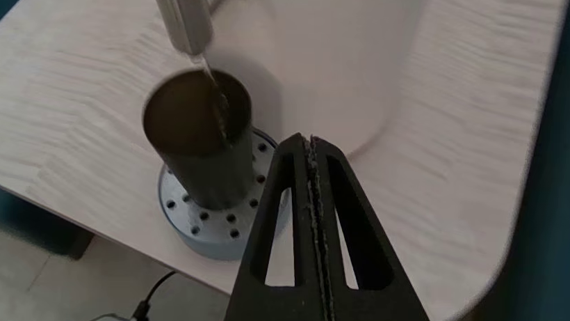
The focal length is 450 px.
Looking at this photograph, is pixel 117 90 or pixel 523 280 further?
pixel 523 280

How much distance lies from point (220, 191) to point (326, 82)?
11.8 cm

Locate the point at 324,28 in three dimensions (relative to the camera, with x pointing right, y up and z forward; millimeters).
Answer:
(25, 83, 286)

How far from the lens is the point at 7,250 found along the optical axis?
1.245 metres

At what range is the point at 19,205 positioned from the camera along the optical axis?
0.842m

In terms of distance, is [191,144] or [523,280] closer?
[191,144]

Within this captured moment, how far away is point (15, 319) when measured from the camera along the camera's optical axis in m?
1.166

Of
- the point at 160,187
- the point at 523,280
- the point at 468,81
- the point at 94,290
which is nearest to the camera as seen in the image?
the point at 160,187

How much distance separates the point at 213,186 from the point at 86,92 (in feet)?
0.874

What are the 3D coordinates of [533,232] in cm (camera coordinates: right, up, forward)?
(42.1, -12.2, 77.2)

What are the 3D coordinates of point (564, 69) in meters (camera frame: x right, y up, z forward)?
(0.549, 0.179, 0.904)

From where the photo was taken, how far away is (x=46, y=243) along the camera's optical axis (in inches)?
39.53

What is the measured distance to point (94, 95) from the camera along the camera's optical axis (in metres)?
0.515

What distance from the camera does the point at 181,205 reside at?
400 mm

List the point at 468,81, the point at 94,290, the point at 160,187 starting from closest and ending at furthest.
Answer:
the point at 160,187
the point at 468,81
the point at 94,290

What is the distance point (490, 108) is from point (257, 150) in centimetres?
26.6

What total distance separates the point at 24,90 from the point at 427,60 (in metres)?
0.477

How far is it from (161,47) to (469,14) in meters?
0.379

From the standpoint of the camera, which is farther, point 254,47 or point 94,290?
point 94,290

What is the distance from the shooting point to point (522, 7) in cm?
56.3

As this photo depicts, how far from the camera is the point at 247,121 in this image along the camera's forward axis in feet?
1.011

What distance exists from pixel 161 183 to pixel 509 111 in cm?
37.6

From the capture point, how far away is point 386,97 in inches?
15.73
